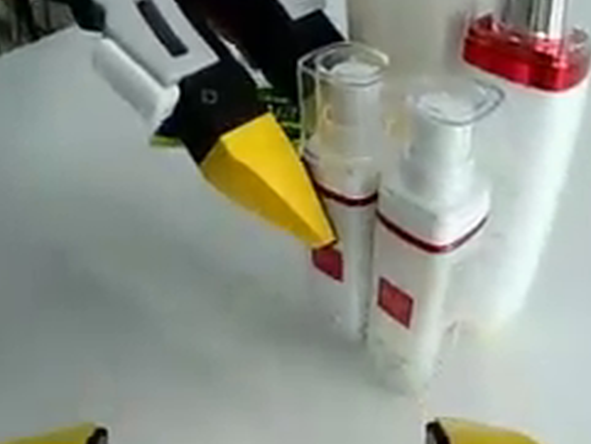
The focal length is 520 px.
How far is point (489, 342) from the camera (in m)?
0.204
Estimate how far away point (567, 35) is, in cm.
13.0
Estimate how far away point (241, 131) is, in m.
0.156
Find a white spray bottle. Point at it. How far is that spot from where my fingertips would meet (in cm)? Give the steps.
Where the fingertips would meet: at (309, 415), depth ≈ 12.8 cm
White spray bottle: at (435, 199), depth ≈ 13.5 cm
Forward = object depth - fingertip depth = 13.5 - 12.8 = 0.7 cm
Right of the fingertips ≈ 3.4 cm
Down from the fingertips ≈ -5.6 cm
Distance = √(forward² + right² + down²) = √(0.7² + 3.4² + (-5.6)²) = 6.6 cm
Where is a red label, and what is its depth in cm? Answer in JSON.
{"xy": [398, 305], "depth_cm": 16.2}
